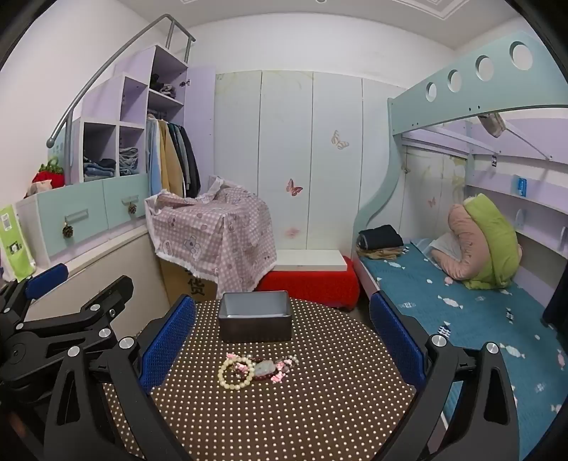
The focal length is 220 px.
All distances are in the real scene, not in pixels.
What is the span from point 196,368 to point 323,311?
0.325m

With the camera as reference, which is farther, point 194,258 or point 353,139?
point 353,139

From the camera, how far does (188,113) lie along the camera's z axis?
1432 millimetres

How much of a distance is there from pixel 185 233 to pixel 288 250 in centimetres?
95.2

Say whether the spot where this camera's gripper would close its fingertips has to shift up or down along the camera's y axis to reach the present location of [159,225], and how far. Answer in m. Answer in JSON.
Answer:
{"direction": "up", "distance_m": 0.095}

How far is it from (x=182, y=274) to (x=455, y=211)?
1853 millimetres

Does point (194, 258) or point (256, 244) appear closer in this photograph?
point (194, 258)

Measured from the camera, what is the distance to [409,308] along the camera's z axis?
91.2 centimetres

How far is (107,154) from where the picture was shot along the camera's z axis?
0.817 meters

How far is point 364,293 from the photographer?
1.651 m

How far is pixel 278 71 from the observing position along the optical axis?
54.52 inches

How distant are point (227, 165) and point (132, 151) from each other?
0.783 m

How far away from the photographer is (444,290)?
1.010 metres

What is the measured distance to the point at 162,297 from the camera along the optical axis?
113.2cm

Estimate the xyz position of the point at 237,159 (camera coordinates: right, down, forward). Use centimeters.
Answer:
(-32.9, -60.5, 162.5)

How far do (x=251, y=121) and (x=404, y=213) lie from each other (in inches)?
57.41

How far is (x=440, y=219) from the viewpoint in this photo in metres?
1.617

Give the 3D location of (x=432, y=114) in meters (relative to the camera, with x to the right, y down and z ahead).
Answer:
(0.843, -0.671, 0.848)

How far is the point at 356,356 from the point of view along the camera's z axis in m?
0.364

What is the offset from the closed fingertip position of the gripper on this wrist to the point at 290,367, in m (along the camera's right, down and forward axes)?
(0.019, 0.202, 0.221)

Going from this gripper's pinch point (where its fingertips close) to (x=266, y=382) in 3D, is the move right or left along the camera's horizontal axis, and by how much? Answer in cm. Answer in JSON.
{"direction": "left", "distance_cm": 2.3}

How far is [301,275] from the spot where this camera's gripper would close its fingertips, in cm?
137.9

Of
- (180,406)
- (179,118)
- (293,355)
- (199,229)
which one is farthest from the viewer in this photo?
(179,118)

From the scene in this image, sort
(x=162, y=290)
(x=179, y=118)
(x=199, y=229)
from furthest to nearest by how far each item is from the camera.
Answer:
(x=179, y=118) > (x=162, y=290) > (x=199, y=229)

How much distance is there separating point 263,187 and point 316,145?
0.527m

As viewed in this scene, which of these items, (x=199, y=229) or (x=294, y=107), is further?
(x=294, y=107)

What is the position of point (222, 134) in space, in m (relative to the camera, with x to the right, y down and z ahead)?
(-0.454, -0.807, 1.569)
